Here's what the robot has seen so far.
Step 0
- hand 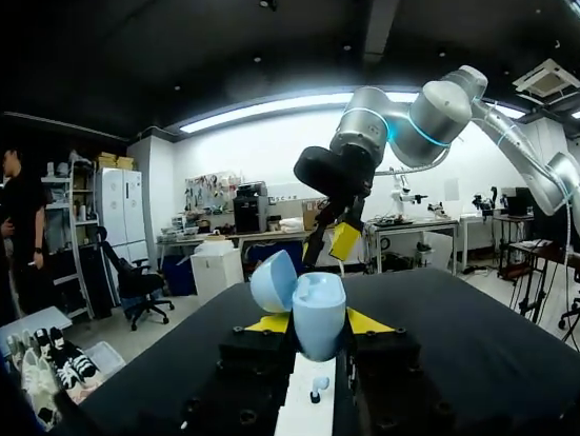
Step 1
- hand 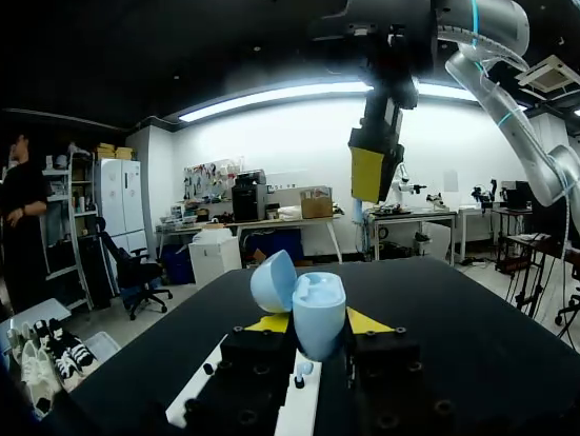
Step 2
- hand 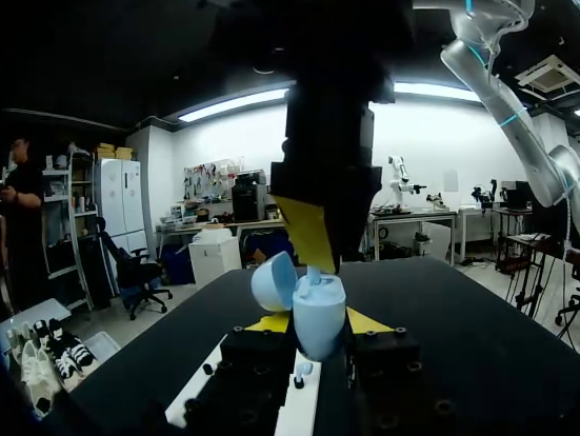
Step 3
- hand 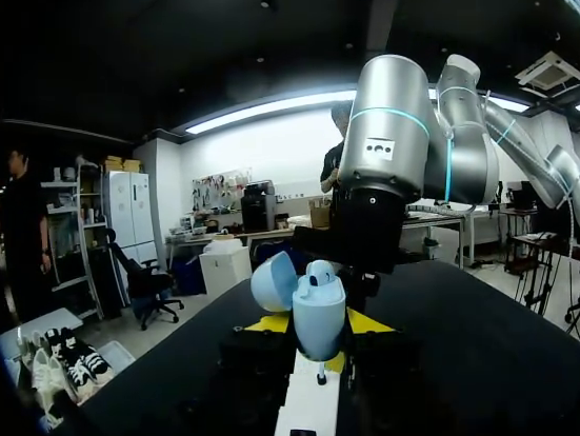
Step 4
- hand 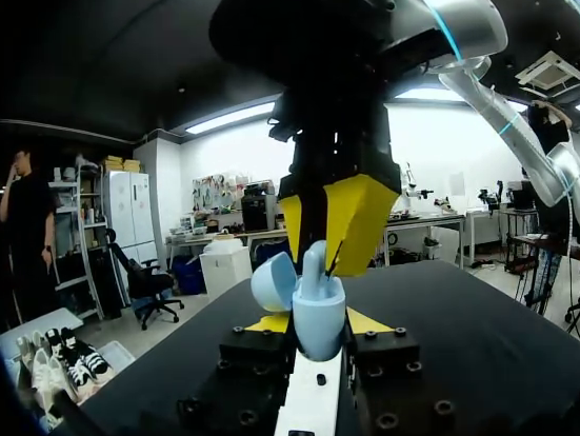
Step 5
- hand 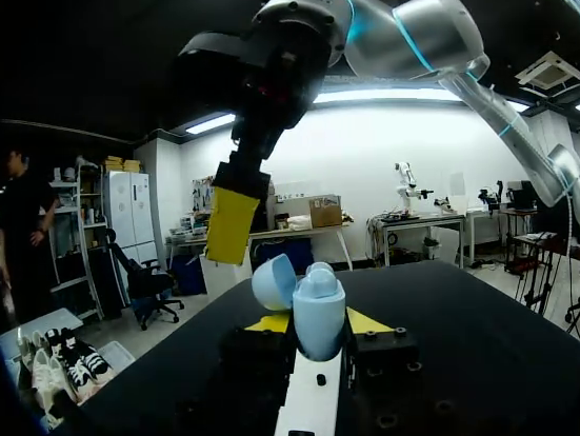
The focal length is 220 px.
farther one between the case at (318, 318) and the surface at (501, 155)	surface at (501, 155)
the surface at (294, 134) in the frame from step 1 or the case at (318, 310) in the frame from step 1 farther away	surface at (294, 134) in the frame from step 1
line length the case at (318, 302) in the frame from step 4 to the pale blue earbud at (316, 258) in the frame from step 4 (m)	0.02
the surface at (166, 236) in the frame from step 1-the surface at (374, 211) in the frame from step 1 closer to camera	surface at (374, 211) in the frame from step 1
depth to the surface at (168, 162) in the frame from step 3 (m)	3.48
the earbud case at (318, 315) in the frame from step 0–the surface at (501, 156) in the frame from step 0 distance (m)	4.33
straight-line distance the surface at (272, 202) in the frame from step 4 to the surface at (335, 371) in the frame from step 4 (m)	2.79
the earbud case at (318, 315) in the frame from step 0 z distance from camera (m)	0.08
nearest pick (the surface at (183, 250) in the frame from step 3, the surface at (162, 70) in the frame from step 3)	surface at (162, 70) in the frame from step 3
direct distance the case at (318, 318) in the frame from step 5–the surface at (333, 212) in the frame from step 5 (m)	2.44
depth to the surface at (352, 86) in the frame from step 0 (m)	2.52
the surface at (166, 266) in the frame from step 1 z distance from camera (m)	2.77
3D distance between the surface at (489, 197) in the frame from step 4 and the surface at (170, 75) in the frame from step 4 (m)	4.99
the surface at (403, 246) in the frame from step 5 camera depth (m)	2.81
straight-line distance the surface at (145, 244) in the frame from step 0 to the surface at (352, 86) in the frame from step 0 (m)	3.81
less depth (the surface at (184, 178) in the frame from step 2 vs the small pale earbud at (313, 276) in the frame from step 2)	small pale earbud at (313, 276) in the frame from step 2
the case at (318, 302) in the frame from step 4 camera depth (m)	0.09
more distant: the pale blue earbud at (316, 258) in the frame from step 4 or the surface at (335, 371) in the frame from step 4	surface at (335, 371) in the frame from step 4
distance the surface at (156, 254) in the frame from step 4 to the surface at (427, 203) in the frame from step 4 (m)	4.02
